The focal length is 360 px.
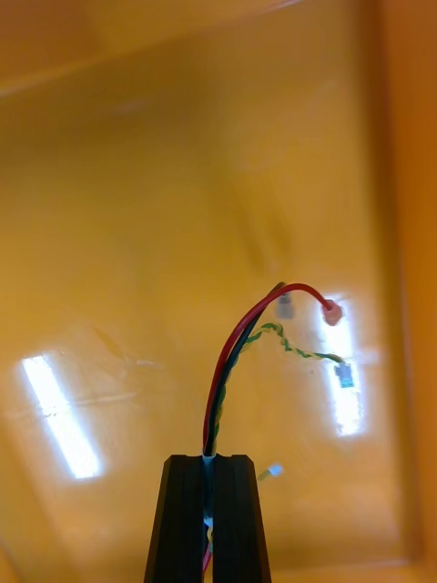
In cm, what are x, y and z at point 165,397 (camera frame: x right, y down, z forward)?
(-2.5, 5.7, 19.4)

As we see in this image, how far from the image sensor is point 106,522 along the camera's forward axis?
229mm

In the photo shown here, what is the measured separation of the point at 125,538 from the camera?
0.233m

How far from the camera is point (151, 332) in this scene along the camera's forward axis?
0.182 meters

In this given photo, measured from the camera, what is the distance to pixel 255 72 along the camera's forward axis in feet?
0.464

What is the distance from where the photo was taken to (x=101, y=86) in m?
0.148

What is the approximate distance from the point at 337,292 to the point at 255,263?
1.61 inches

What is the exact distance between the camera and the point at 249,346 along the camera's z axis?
0.180 meters

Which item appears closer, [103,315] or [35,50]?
[35,50]

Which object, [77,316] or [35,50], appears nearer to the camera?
[35,50]

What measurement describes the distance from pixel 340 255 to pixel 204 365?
8.6cm

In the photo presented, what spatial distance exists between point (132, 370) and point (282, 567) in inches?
6.66

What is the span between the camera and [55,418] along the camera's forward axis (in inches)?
8.05

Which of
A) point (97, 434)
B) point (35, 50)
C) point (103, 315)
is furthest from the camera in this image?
point (97, 434)

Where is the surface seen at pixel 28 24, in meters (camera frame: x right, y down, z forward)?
(-0.072, -0.106, 0.141)

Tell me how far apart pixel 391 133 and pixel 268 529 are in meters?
0.228

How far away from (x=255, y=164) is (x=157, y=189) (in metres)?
0.044

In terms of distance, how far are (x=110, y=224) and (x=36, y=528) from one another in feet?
0.702

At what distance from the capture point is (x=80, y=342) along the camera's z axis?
0.187m

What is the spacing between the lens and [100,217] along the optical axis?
0.165 m

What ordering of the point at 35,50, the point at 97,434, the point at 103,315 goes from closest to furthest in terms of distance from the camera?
1. the point at 35,50
2. the point at 103,315
3. the point at 97,434

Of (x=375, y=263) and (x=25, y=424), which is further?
(x=25, y=424)

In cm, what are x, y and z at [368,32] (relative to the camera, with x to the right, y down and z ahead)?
(5.9, -9.8, 13.4)
